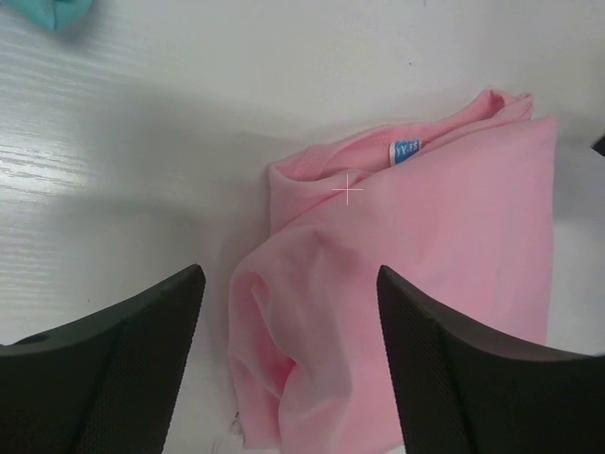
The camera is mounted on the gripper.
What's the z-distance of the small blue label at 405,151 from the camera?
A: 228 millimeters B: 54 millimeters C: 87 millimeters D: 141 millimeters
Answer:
A
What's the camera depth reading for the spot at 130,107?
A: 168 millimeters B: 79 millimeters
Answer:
A
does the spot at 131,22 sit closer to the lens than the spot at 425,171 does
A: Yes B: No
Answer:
A
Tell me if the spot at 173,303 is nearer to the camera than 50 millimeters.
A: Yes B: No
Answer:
B
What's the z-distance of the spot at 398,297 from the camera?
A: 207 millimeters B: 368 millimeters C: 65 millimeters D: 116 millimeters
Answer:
D
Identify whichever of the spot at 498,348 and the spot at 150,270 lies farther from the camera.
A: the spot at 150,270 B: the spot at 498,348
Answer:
A
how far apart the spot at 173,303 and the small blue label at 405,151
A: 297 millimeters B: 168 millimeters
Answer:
B
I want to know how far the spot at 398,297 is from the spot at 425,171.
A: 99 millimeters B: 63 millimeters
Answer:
A
